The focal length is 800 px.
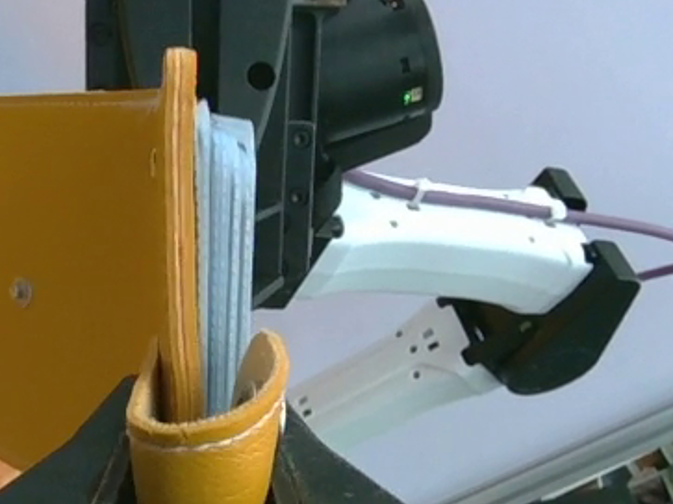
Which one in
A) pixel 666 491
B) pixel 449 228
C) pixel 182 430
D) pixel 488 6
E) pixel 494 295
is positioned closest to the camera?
pixel 182 430

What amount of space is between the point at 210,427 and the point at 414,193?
13.88 inches

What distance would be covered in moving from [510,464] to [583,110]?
0.385m

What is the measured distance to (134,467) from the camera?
0.099 m

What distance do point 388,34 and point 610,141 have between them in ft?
1.873

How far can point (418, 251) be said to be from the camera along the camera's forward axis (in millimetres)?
427

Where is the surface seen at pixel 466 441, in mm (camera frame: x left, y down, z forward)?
(-140, 213, 923)

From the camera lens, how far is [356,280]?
1.379ft

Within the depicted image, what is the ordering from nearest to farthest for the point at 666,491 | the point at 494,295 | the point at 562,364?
the point at 494,295 < the point at 562,364 < the point at 666,491

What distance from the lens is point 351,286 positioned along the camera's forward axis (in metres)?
0.423

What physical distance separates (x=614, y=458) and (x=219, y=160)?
87.6 centimetres

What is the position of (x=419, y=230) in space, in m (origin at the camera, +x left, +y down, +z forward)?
(-0.040, -0.010, 0.423)

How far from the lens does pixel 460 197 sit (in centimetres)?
45.7

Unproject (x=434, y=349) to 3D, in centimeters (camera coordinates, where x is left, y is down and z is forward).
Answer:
(-6.4, 6.7, 56.3)

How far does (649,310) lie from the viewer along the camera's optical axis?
0.867 m

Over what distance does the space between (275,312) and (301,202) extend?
68.9 centimetres

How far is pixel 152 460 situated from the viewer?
0.097 metres

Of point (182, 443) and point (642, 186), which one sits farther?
point (642, 186)

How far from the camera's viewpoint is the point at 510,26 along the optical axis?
2.711ft

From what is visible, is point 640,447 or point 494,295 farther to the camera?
point 640,447

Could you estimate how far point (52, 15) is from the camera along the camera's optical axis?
0.891 m

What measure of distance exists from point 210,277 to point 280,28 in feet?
0.421

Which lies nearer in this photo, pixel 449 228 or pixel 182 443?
pixel 182 443
